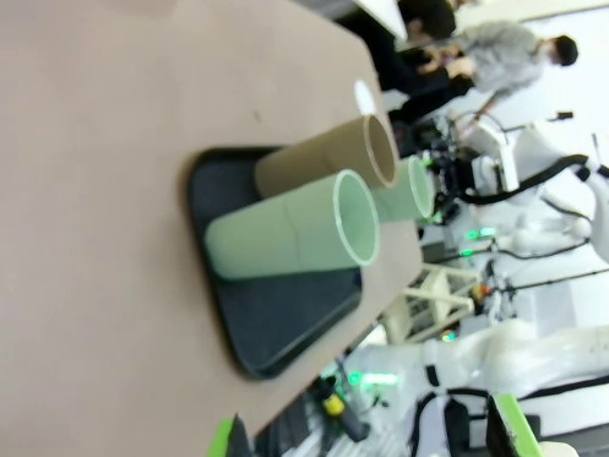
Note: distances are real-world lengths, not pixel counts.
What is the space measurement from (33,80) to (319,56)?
1.925 feet

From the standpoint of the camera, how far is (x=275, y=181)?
533 millimetres

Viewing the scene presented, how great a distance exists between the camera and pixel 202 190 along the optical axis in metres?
0.466

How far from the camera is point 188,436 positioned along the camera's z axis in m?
0.372

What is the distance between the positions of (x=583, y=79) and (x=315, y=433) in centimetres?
313.2

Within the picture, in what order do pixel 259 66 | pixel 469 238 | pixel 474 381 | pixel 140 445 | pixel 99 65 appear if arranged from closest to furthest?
pixel 140 445 → pixel 99 65 → pixel 259 66 → pixel 474 381 → pixel 469 238

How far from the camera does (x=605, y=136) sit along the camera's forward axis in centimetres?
276.1

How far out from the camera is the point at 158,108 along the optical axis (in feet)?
1.407

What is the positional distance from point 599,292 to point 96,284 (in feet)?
9.829

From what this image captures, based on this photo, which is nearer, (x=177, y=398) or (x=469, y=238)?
(x=177, y=398)

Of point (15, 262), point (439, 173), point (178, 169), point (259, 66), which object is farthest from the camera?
point (439, 173)

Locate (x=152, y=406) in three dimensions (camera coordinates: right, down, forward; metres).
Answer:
(-0.133, 0.151, 0.350)

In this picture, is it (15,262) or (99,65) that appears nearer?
(15,262)

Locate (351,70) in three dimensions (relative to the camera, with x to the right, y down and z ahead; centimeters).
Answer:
(9.8, -34.7, 93.7)

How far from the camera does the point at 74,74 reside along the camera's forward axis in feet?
1.126

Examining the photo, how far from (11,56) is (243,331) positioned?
1.160ft

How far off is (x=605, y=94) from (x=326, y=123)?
117.82 inches

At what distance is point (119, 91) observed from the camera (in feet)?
1.273

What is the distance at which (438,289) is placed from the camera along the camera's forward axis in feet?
6.685

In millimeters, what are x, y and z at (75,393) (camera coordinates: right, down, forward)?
(-175, 122, 292)

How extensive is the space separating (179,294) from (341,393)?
1.757 feet

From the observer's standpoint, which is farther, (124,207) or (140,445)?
(124,207)

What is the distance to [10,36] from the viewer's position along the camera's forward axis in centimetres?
28.7
